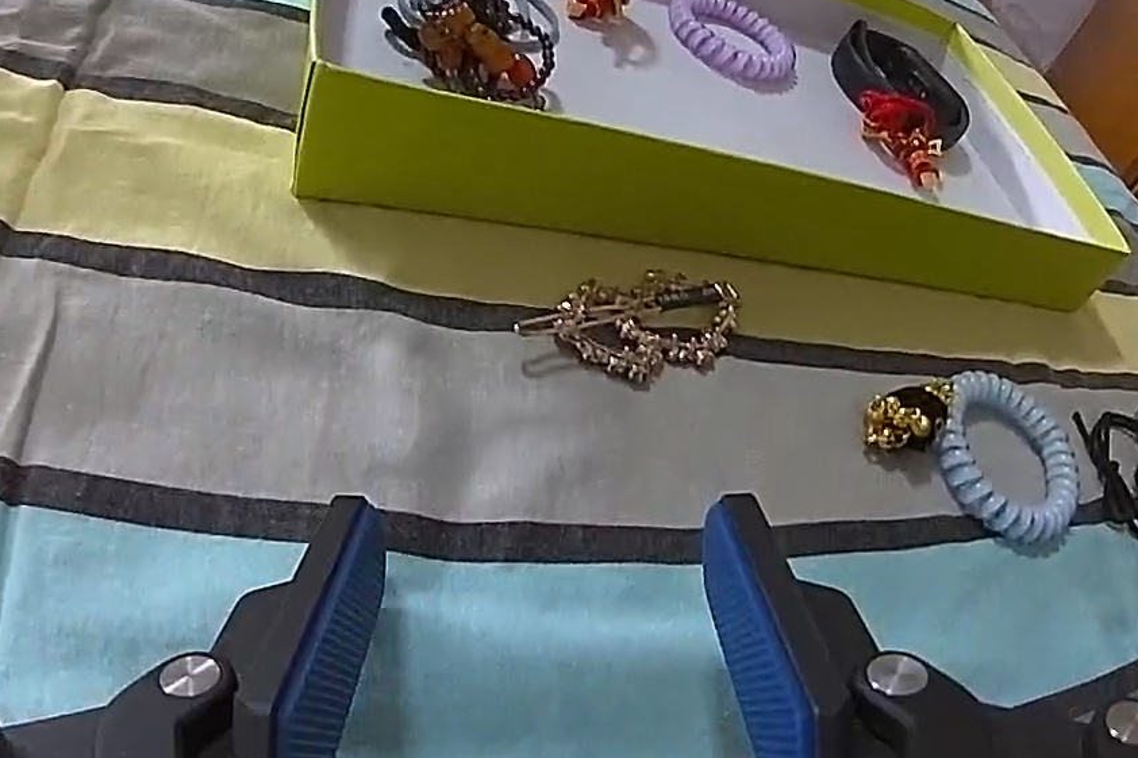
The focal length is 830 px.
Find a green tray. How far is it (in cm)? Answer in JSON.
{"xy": [669, 200], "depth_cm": 19.4}
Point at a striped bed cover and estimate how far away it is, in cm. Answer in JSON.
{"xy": [20, 301], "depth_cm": 13.4}
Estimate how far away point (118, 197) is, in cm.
15.9
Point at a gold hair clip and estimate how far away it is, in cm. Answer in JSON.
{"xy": [635, 331], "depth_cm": 18.6}
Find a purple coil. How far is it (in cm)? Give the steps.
Location: (733, 41)
Edge pixels: (669, 2), (797, 78)
Span in the image = sqrt((797 - 669)^2 + (78 - 2)^2) = 149 px
Actual span: about 5.5 cm
Depth = focal length * actual span / span in the image = 830 * 5.5 / 149 = 30.6 cm
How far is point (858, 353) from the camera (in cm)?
21.1
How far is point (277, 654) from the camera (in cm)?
8.0
